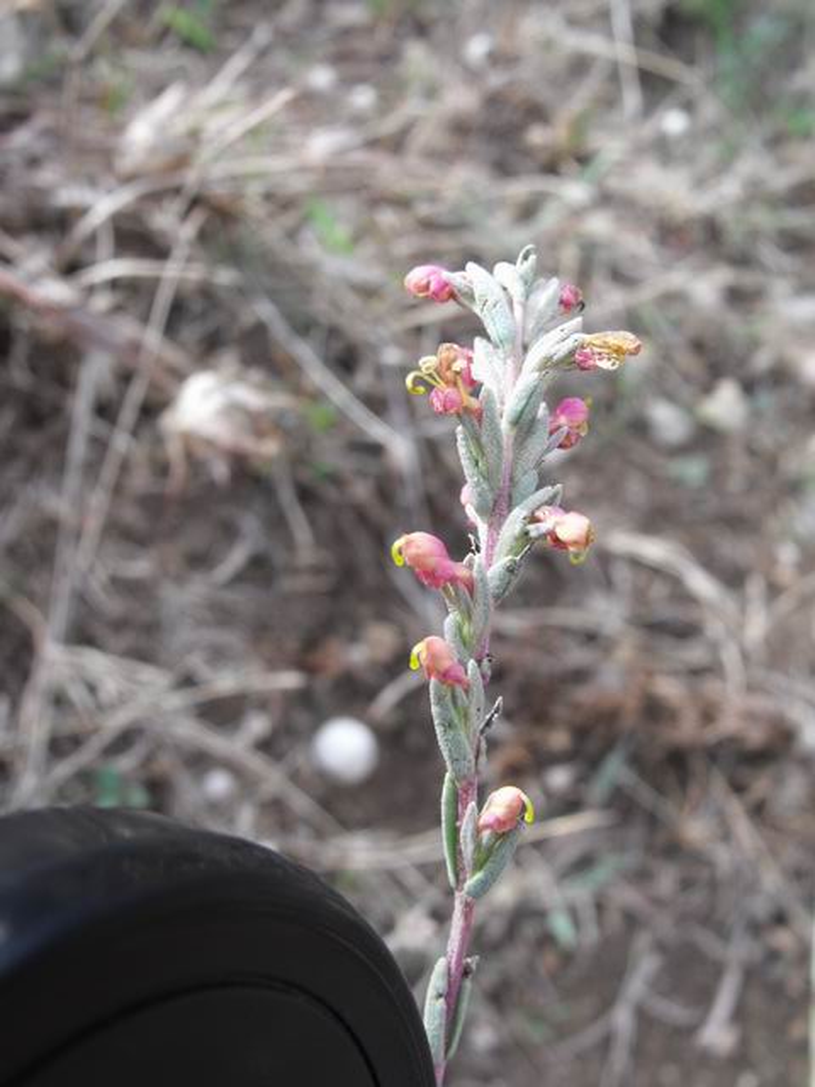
Along the viewing direction, how far away is the flowering plant stalk (centimeters)?
17.4 centimeters

distance from camera to the fuzzy leaf at <450, 829> (centimeters)?
18.1 centimeters

What's the distance between the flowering plant stalk at <494, 559> and the pink flower at <430, 561> (centimeters)?
0.6 centimeters

How far is point <510, 510> to the fuzzy leaf at <450, 829> (centimeters)?
2.9 centimeters

How far is point <131, 912> from point <483, 597> (centimeters)?
4.0 centimeters

